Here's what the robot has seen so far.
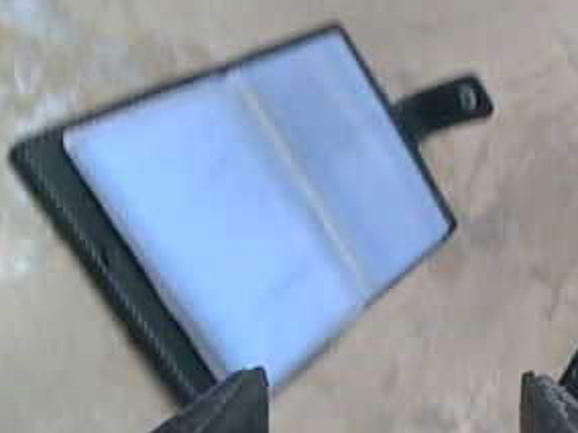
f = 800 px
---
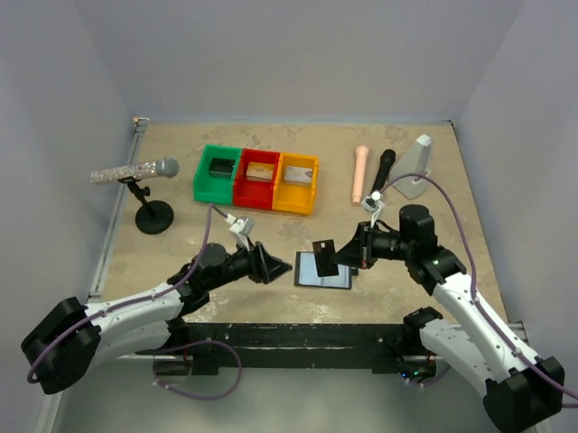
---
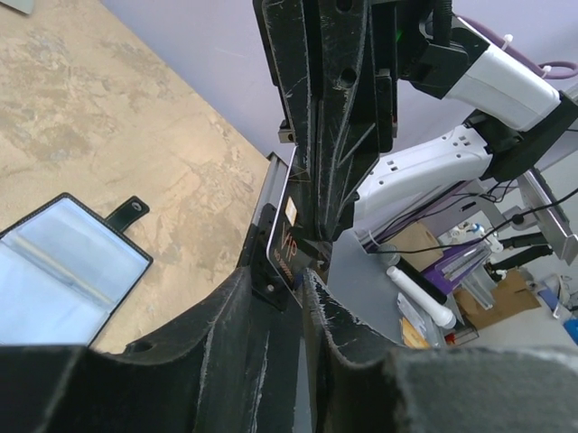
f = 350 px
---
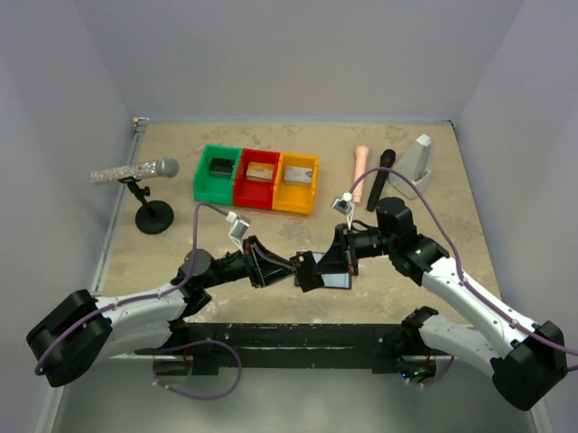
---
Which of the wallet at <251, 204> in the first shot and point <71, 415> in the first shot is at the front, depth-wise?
Looks like point <71, 415> in the first shot.

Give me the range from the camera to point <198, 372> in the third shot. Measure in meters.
0.064 meters from the camera.

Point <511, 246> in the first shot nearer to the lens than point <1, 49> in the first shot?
No

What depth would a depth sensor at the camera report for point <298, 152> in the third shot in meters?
Roughly 0.180 meters.

